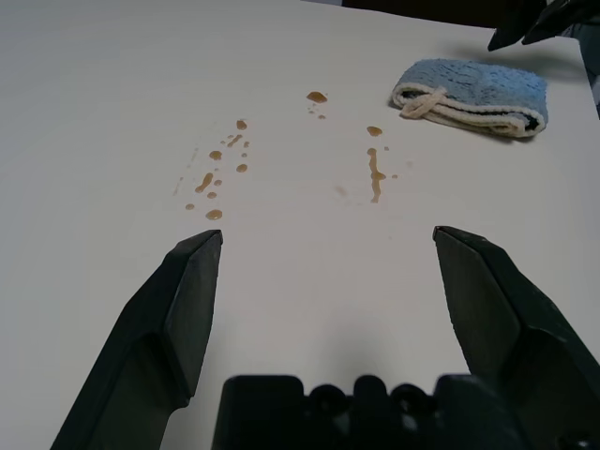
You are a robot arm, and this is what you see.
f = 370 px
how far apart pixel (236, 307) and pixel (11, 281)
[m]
0.124 m
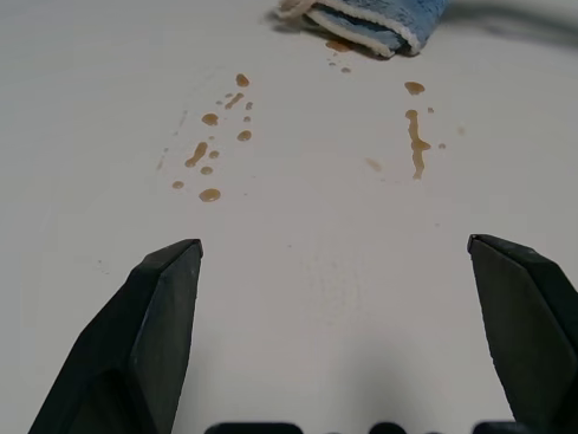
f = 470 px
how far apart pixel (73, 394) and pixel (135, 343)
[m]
0.012 m
